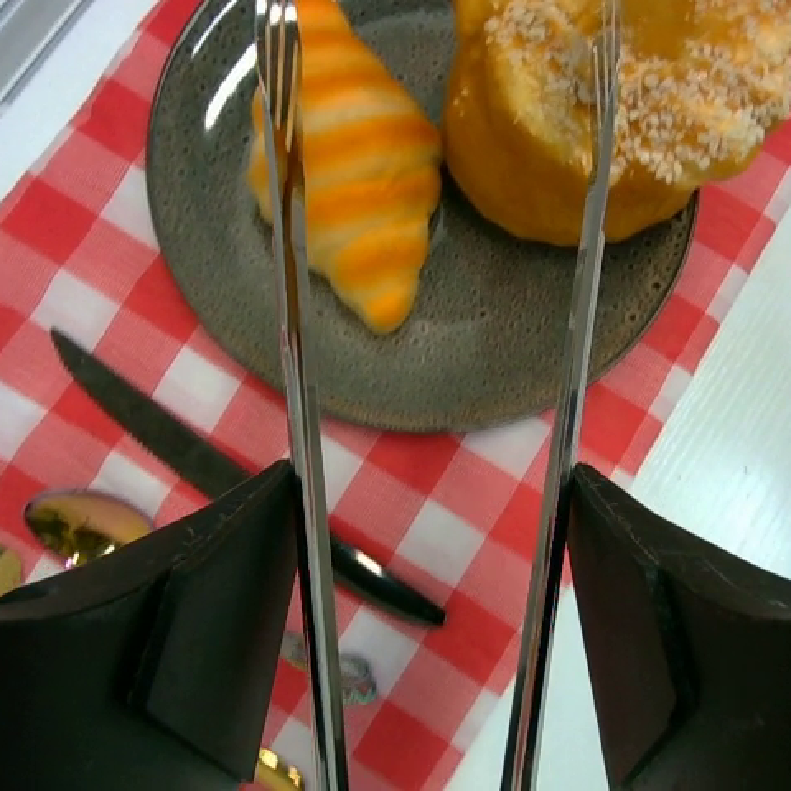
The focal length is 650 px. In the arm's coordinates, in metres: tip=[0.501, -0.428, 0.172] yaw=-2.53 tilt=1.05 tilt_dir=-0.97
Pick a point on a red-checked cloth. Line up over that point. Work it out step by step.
Red-checked cloth: at (444, 506)
Where the gripper would land: (437, 493)
Offset right in the image ≈ 0.003 m
Offset up in the image ≈ -0.007 m
Image right, in the arm's axes = (cos(yaw), sin(yaw)) = (cos(-2.53), sin(-2.53)) = (-0.819, -0.574)
Image up, in the arm's axes = (-sin(yaw), cos(yaw)) = (0.574, -0.819)
Move = offset right × image right + offset up × image up = 0.003 × (-0.819, -0.574) + (-0.007) × (0.574, -0.819) = (-0.006, 0.004) m
New position = tip + move = (0.501, -0.428) + (-0.006, 0.004) = (0.495, -0.424) m
Distance to move = √((-0.006)² + 0.004²) = 0.007 m
Lined up to begin with (within 0.02 m)? 0.007 < 0.02, so yes
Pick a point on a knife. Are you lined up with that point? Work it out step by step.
Knife: at (201, 465)
Where the gripper would land: (437, 493)
Offset right in the image ≈ -0.105 m
Offset up in the image ≈ 0.012 m
Image right, in the arm's axes = (cos(yaw), sin(yaw)) = (cos(-2.53), sin(-2.53)) = (-0.819, -0.574)
Image up, in the arm's axes = (-sin(yaw), cos(yaw)) = (0.574, -0.819)
Move = offset right × image right + offset up × image up = -0.105 × (-0.819, -0.574) + 0.012 × (0.574, -0.819) = (0.093, 0.050) m
New position = tip + move = (0.501, -0.428) + (0.093, 0.050) = (0.594, -0.378) m
Distance to move = √(0.093² + 0.050²) = 0.106 m
Lined up (within 0.02 m)? 0.106 ≥ 0.02, so no
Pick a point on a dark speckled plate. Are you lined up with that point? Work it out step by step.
Dark speckled plate: at (473, 361)
Where the gripper would land: (437, 493)
Offset right in the image ≈ 0.016 m
Offset up in the image ≈ 0.057 m
Image right, in the arm's axes = (cos(yaw), sin(yaw)) = (cos(-2.53), sin(-2.53)) = (-0.819, -0.574)
Image up, in the arm's axes = (-sin(yaw), cos(yaw)) = (0.574, -0.819)
Move = offset right × image right + offset up × image up = 0.016 × (-0.819, -0.574) + 0.057 × (0.574, -0.819) = (0.020, -0.056) m
New position = tip + move = (0.501, -0.428) + (0.020, -0.056) = (0.521, -0.484) m
Distance to move = √(0.020² + (-0.056)²) = 0.059 m
Lined up (within 0.02 m)? 0.059 ≥ 0.02, so no
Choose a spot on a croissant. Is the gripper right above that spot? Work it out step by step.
Croissant: at (369, 140)
Where the gripper would land: (437, 493)
Offset right in the image ≈ -0.027 m
Offset up in the image ≈ 0.136 m
Image right, in the arm's axes = (cos(yaw), sin(yaw)) = (cos(-2.53), sin(-2.53)) = (-0.819, -0.574)
Image up, in the arm's axes = (-sin(yaw), cos(yaw)) = (0.574, -0.819)
Move = offset right × image right + offset up × image up = -0.027 × (-0.819, -0.574) + 0.136 × (0.574, -0.819) = (0.100, -0.096) m
New position = tip + move = (0.501, -0.428) + (0.100, -0.096) = (0.601, -0.524) m
Distance to move = √(0.100² + (-0.096)²) = 0.139 m
Lined up (within 0.02 m)? 0.139 ≥ 0.02, so no
